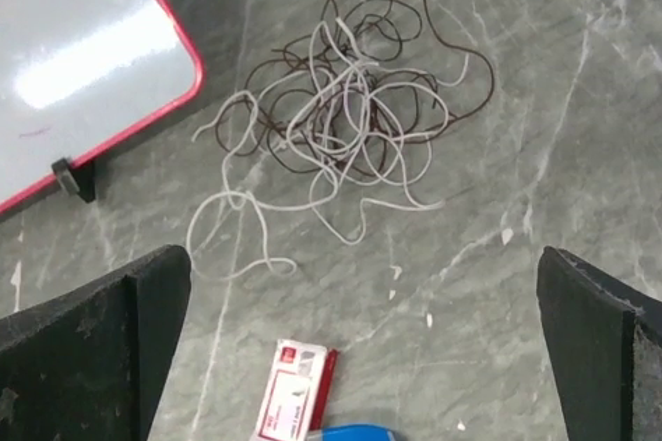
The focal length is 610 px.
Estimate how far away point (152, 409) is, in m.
0.13
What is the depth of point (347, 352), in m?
0.40
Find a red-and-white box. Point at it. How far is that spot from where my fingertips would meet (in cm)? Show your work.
Where the fingertips would meet: pixel (361, 261), depth ≈ 14.9 cm
Red-and-white box: pixel (298, 380), depth ≈ 38.9 cm
Forward = object depth - fingertip depth = 38.9 - 14.9 = 24.0 cm
Right of the fingertips ≈ -5.0 cm
Down from the fingertips ≈ 10.6 cm
Total distance = √(forward² + right² + down²) = √(24.0² + (-5.0)² + 10.6²) = 26.7 cm
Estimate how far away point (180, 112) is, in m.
0.54
